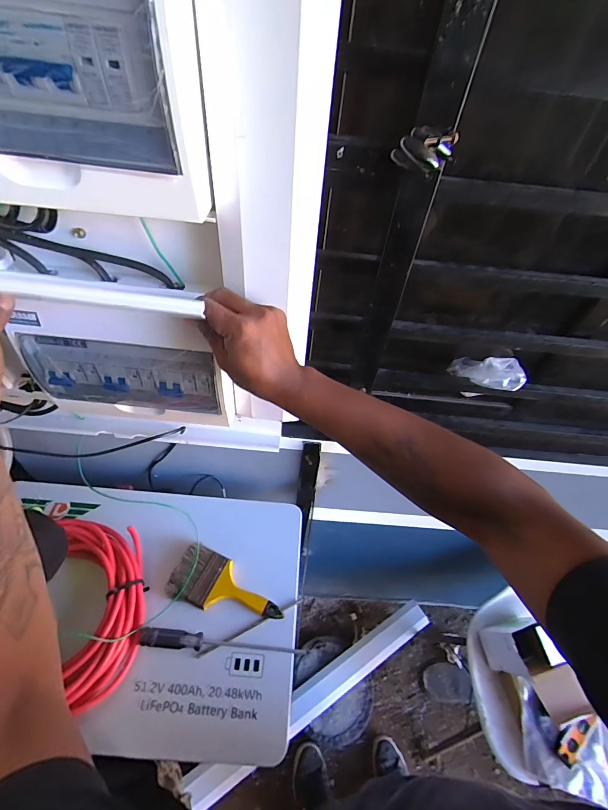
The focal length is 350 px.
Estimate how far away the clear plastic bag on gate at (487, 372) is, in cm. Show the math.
Edges: (447, 372), (526, 374)
Real span parallel to the image plane ≈ 13.4 cm
Apparent span = √((526 − 447)² + (374 − 372)²) = 79 px
Depth = focal length × real span / apparent span = 350 × 13.4 / 79 = 59.4 cm
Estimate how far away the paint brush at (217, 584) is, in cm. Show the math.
Edges: (176, 564), (281, 619)
Real span parallel to the image plane ≈ 21.9 cm
Apparent span = √((281 − 176)² + (619 − 564)²) = 119 px
Depth = focal length × real span / apparent span = 350 × 21.9 / 119 = 64.4 cm
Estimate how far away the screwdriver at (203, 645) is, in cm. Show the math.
Edges: (137, 635), (303, 653)
Real span parallel to the image plane ≈ 28.4 cm
Apparent span = √((303 − 137)² + (653 − 635)²) = 167 px
Depth = focal length × real span / apparent span = 350 × 28.4 / 167 = 59.5 cm
